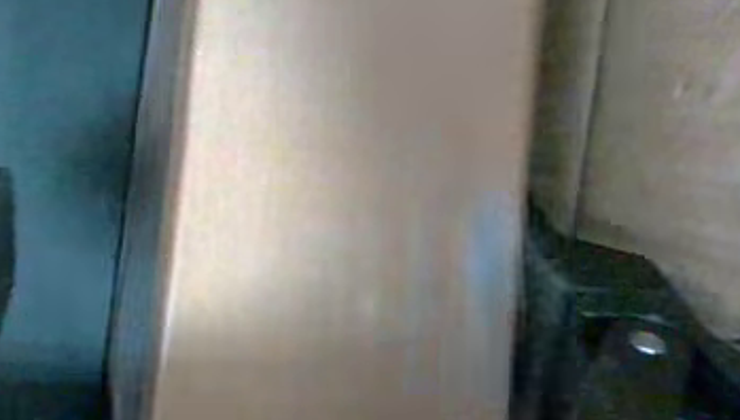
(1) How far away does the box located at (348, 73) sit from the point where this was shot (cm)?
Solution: Its depth is about 12.2 centimeters.
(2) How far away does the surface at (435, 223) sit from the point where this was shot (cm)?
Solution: Its depth is about 12.6 centimeters.
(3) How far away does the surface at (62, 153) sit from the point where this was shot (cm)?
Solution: Its depth is about 24.5 centimeters.
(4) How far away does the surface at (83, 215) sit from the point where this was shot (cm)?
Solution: Its depth is about 24.9 centimeters.
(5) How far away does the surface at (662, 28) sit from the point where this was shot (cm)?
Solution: Its depth is about 14.9 centimeters.
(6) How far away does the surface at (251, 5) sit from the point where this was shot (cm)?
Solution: Its depth is about 11.8 centimeters.
